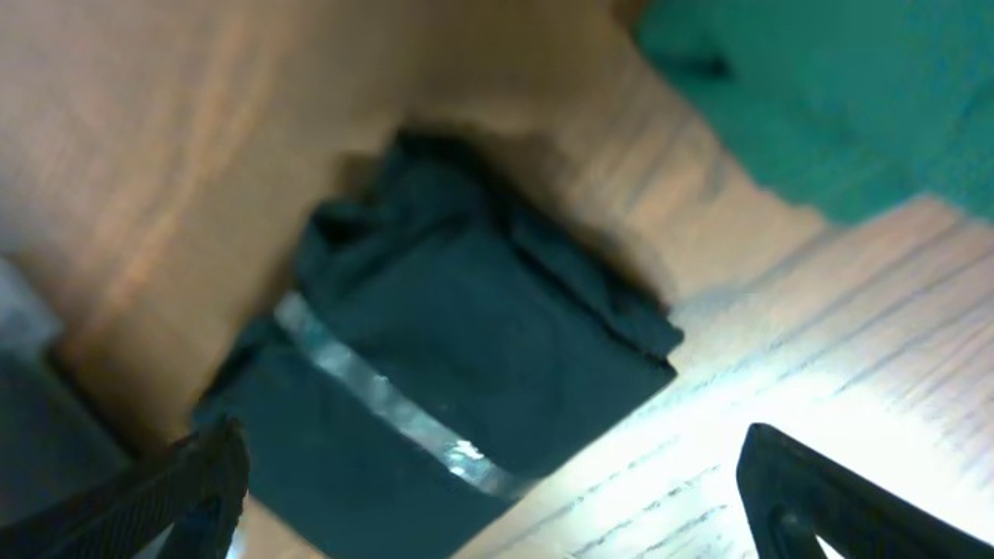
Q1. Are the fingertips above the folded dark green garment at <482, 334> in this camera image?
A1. No

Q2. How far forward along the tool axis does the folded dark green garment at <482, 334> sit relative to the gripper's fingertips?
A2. 8.6 cm

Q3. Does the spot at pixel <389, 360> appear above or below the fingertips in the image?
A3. Above

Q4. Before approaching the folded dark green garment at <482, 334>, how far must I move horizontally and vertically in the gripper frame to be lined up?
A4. Left by 0.4 cm / down by 2.3 cm

